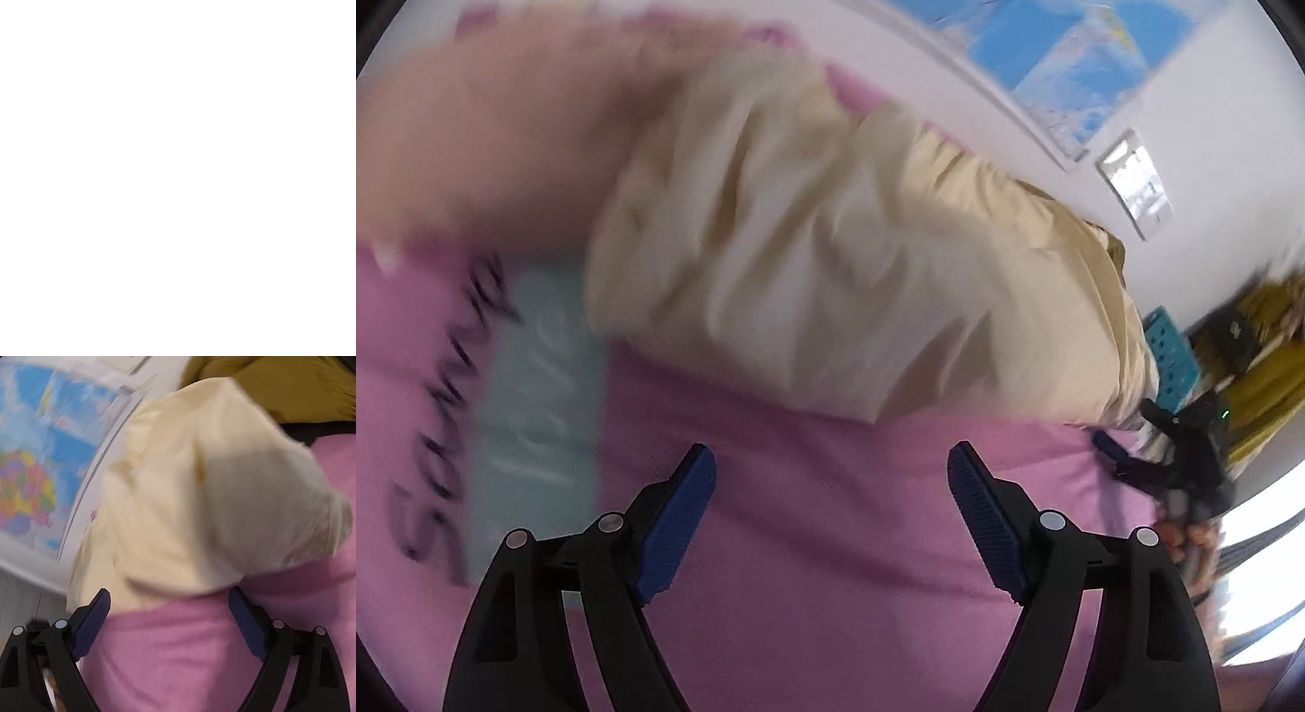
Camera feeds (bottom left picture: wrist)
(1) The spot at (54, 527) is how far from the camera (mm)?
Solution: 522 millimeters
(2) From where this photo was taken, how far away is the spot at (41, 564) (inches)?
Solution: 30.3 inches
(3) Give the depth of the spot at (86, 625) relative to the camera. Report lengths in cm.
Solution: 7.4 centimeters
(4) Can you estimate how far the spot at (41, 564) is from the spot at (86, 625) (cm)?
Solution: 105.6 centimeters
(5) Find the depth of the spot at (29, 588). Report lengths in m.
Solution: 0.957 meters
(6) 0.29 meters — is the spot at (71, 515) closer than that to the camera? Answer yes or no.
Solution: No
